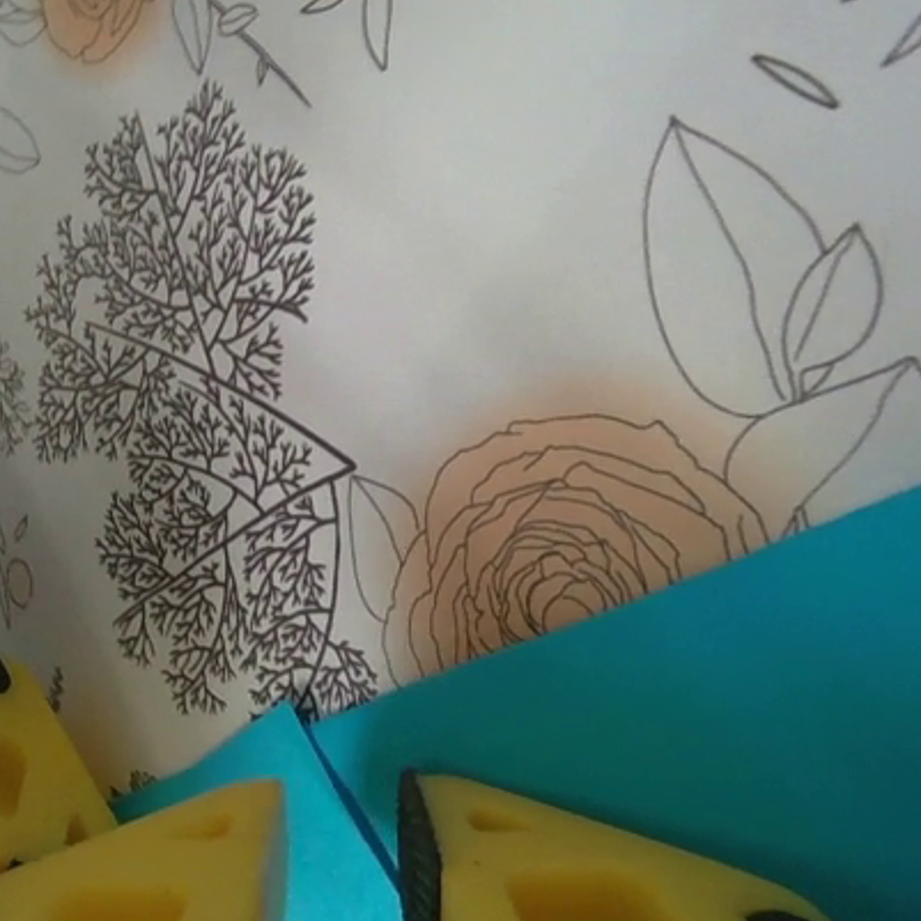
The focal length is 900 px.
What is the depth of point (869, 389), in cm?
6.8
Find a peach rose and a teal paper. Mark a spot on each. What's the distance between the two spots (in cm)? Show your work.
Peach rose: pixel (559, 520), depth ≈ 8.4 cm
Teal paper: pixel (830, 715), depth ≈ 6.8 cm
Gap across the image ≈ 2.2 cm
Depth gap = 8.4 - 6.8 = 1.6 cm
Distance = √(gap across the image² + depth gap²) = √(2.2² + 1.6²) = 2.7 cm
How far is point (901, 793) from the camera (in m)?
0.065
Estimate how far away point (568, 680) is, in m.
0.082
